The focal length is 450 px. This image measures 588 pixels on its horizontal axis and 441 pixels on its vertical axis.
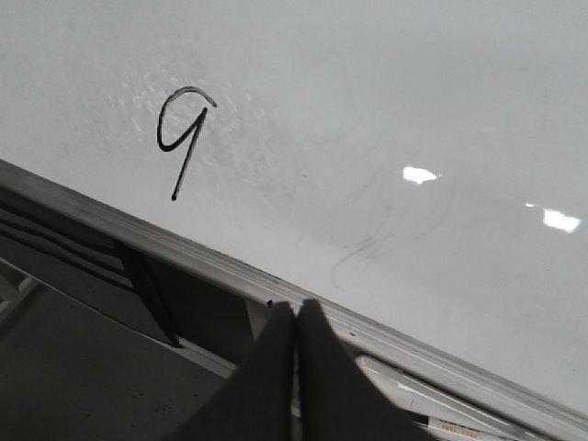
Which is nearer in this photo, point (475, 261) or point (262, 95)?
point (475, 261)

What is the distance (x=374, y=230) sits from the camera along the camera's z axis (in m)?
0.261

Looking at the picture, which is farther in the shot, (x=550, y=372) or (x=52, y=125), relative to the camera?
(x=52, y=125)

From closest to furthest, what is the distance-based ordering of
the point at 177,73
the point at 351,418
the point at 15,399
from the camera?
the point at 351,418 < the point at 177,73 < the point at 15,399

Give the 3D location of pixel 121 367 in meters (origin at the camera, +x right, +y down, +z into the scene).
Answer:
(-0.418, 0.373, 1.078)

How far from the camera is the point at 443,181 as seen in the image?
0.244 meters

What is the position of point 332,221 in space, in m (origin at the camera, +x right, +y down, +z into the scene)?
(0.021, 0.007, 0.270)

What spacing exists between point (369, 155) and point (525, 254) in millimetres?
96

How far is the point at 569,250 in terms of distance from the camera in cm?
22.8

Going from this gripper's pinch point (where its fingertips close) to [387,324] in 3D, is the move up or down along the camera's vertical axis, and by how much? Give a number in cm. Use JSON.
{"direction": "down", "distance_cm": 3.5}

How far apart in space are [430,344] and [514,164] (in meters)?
0.109

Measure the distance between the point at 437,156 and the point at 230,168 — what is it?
12.7 cm

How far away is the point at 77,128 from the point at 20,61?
0.070m

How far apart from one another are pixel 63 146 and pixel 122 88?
0.223 feet

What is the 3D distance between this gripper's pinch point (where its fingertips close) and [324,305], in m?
0.163

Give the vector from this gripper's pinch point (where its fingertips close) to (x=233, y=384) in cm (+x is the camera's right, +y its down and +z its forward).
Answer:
(-1.2, -0.2, -4.0)

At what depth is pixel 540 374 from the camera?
24.1 cm

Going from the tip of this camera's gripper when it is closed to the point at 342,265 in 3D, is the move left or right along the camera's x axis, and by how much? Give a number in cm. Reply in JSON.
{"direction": "right", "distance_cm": 2.6}

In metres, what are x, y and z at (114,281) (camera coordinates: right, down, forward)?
(-0.218, 0.084, 0.537)

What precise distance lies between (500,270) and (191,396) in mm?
955

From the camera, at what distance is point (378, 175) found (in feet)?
0.839

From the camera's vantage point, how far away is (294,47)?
0.859 feet

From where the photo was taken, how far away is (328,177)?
10.49 inches

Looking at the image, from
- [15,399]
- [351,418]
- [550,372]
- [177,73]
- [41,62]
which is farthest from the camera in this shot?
[15,399]

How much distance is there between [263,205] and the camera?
0.931 ft

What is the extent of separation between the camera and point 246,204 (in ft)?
0.944

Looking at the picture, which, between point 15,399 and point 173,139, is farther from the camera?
point 15,399
